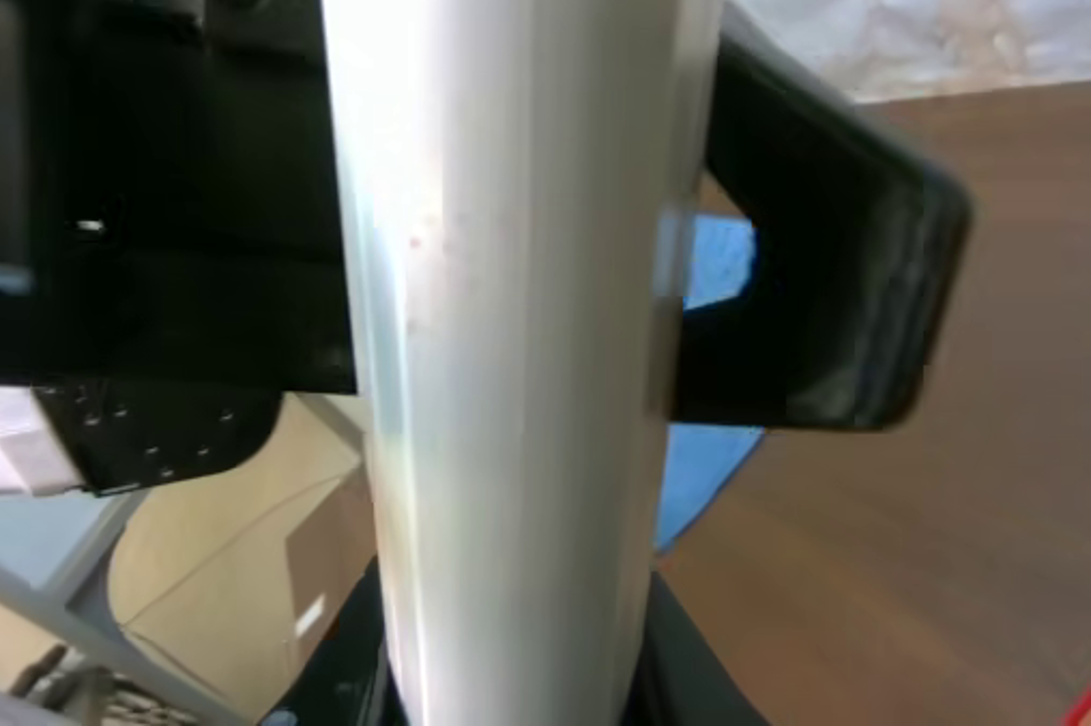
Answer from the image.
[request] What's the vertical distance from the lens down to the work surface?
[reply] Approximately 35.7 cm
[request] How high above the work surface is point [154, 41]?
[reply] Approximately 37.4 cm
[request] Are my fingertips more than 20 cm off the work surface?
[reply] Yes
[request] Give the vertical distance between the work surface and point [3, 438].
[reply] Approximately 34.8 cm
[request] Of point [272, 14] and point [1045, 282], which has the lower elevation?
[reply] Point [1045, 282]
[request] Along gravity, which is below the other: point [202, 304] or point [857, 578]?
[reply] Point [857, 578]
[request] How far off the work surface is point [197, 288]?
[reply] Approximately 35.0 cm
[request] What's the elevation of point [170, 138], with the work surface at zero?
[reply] Approximately 36.5 cm
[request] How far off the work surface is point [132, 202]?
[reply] Approximately 36.3 cm
